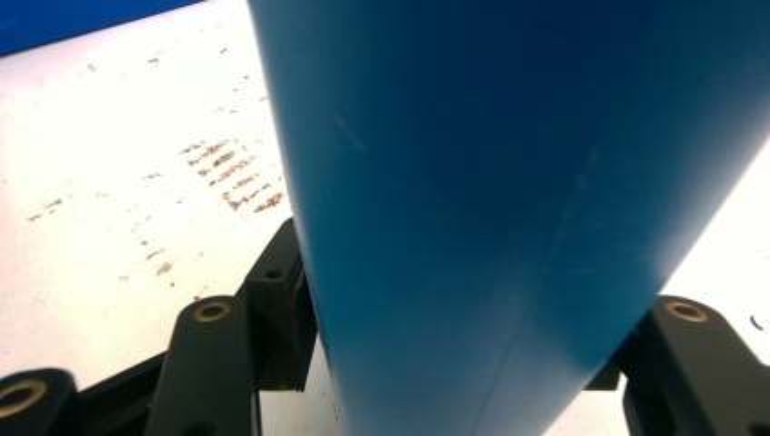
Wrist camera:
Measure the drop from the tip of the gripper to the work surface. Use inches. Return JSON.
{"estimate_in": 2}
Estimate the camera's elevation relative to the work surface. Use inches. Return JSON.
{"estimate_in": 5}
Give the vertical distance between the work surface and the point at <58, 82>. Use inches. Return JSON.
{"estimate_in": 0}
